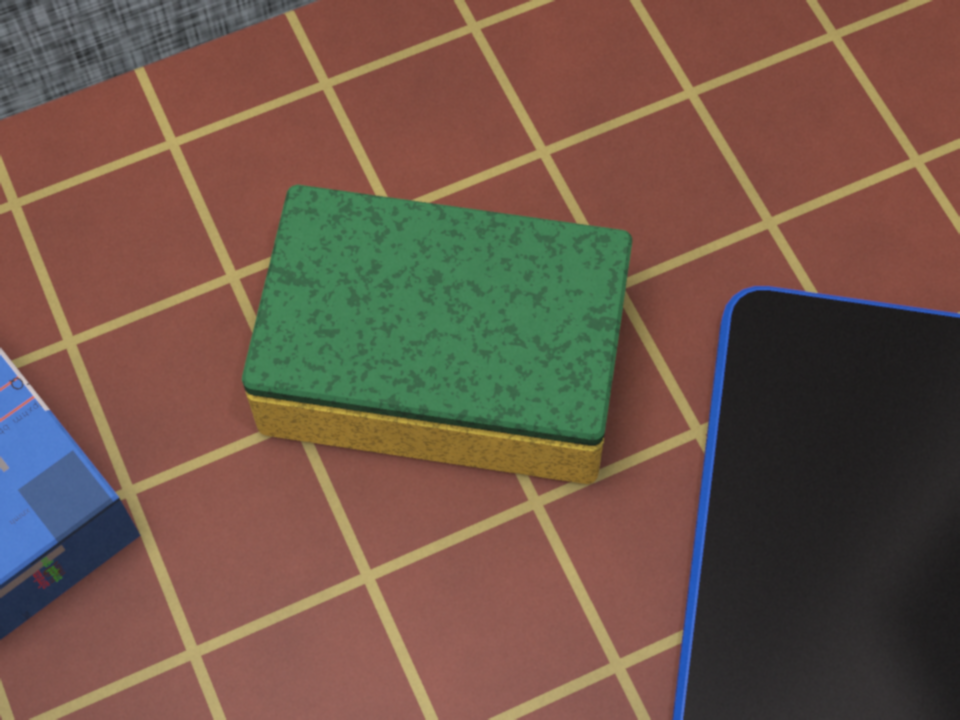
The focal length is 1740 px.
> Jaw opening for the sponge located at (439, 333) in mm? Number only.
85
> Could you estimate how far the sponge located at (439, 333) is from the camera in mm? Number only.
410
